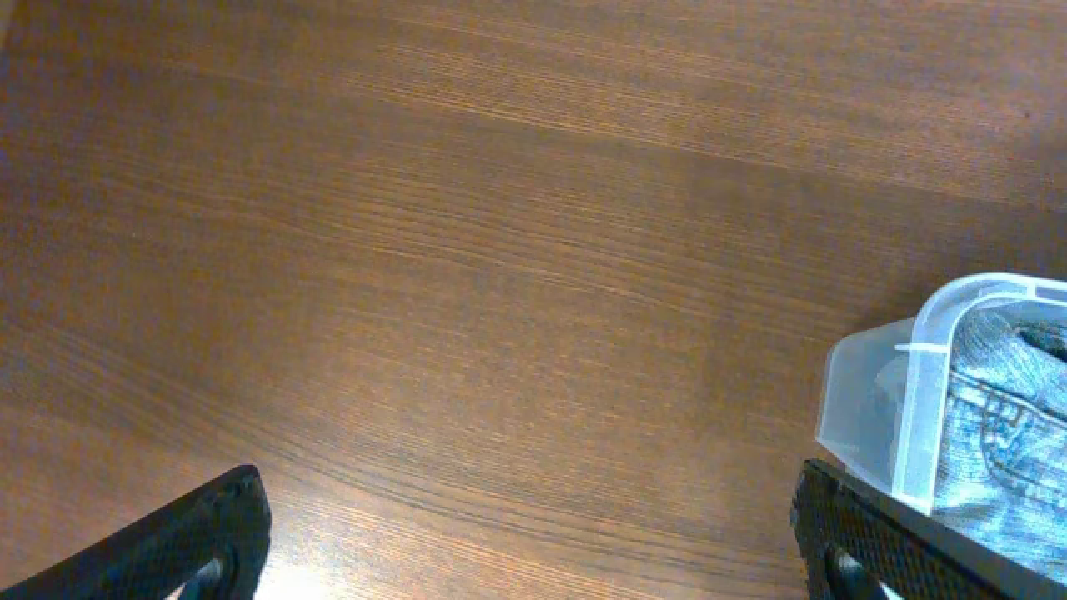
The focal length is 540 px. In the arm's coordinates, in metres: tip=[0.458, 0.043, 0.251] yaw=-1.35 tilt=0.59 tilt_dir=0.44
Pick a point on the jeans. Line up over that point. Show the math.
Jeans: at (1002, 464)
Where the gripper would land: (587, 399)
Gap right in the image ≈ 0.168 m
Gap up in the image ≈ -0.015 m
Image right, in the arm's axes = (cos(yaw), sin(yaw)) = (cos(-1.35), sin(-1.35)) = (0.219, -0.976)
Image up, in the arm's axes = (-sin(yaw), cos(yaw)) = (0.976, 0.219)
Move = gap right × image right + gap up × image up = 0.168 × (0.219, -0.976) + (-0.015) × (0.976, 0.219) = (0.022, -0.167) m
Target = tip + move = (0.458, 0.043) + (0.022, -0.167) = (0.480, -0.124) m
Distance to move = √(0.022² + (-0.167)²) = 0.168 m
Already lined up (within 0.02 m)? 0.168 ≥ 0.02, so no
